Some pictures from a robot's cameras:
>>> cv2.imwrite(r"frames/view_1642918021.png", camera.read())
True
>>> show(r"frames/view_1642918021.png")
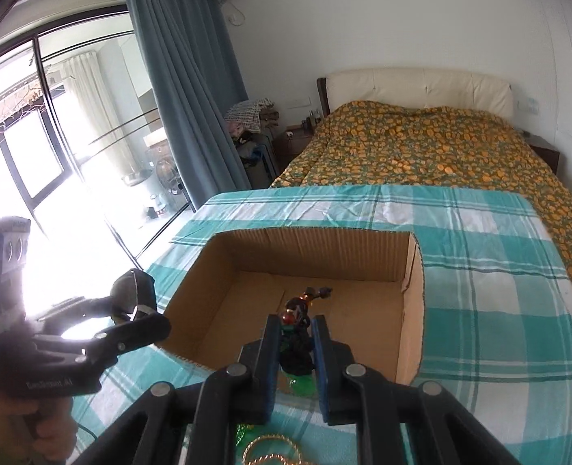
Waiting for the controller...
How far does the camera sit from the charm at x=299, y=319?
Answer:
Approx. 0.116 m.
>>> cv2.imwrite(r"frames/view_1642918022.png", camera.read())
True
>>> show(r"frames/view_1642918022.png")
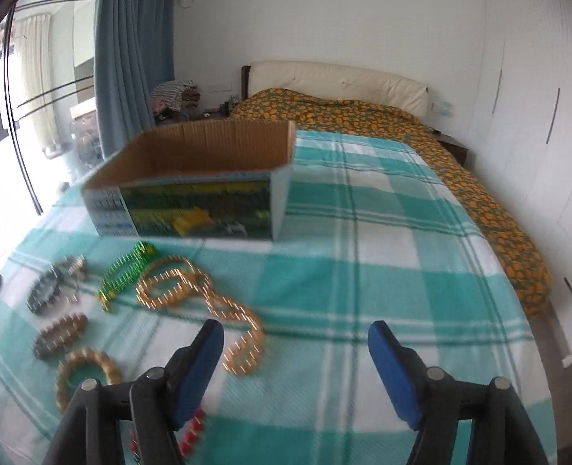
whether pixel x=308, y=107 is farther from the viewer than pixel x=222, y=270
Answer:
Yes.
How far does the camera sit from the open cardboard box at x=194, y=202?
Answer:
Approx. 0.258 m.
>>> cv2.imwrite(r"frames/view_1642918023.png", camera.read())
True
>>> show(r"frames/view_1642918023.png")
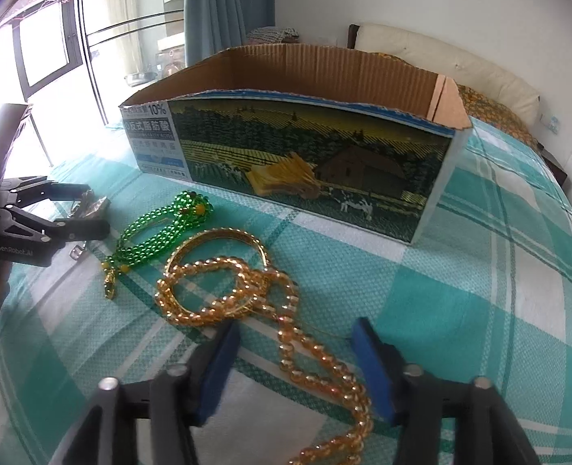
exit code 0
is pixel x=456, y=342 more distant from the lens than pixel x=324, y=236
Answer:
No.
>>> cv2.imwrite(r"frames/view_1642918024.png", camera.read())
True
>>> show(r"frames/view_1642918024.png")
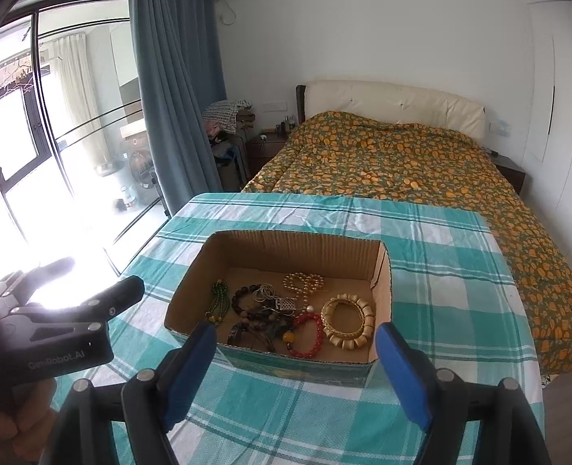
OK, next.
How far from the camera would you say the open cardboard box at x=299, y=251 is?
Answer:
Approx. 0.417 m.
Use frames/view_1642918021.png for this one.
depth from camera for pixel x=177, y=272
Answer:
Approx. 0.492 m.
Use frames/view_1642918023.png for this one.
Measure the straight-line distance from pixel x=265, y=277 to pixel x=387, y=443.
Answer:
Approx. 0.107 m.
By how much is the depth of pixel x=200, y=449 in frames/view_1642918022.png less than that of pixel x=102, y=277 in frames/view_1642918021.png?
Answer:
1.961 m.
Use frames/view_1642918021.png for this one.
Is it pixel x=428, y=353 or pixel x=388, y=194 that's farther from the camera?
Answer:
Pixel x=388, y=194.
